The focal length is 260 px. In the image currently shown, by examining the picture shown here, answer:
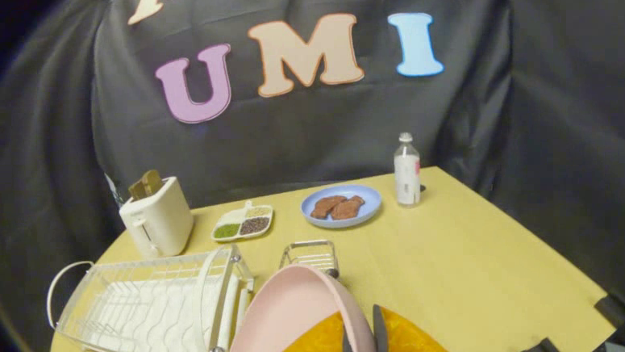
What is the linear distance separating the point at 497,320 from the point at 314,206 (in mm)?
540

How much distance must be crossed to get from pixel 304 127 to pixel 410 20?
603mm

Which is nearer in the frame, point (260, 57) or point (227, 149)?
point (260, 57)

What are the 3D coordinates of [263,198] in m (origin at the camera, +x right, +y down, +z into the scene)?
(-0.163, 0.080, 0.858)

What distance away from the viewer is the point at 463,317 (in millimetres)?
275

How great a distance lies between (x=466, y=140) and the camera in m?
0.887

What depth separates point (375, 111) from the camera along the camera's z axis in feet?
2.893

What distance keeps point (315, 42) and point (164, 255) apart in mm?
868

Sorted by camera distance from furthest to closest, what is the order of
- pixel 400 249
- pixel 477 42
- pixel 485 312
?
1. pixel 477 42
2. pixel 400 249
3. pixel 485 312

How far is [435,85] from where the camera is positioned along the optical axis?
2.705ft

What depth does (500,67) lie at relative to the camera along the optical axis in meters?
0.738

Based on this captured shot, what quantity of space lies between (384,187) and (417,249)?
33.0 centimetres

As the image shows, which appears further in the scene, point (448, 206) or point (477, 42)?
point (477, 42)

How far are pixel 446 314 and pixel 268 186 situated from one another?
2.691ft

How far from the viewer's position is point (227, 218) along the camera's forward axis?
0.729 metres

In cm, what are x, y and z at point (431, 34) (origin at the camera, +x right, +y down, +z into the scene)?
(39.0, -61.5, 76.2)

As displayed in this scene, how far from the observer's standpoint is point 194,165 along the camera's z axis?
975 millimetres

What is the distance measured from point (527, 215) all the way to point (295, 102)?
1.006m

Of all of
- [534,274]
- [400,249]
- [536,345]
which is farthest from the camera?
[400,249]

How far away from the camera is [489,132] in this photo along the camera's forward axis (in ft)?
2.722

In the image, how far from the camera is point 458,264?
0.388 meters

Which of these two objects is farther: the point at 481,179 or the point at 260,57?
the point at 481,179

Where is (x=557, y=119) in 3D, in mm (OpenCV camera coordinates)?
(787, -263, 577)
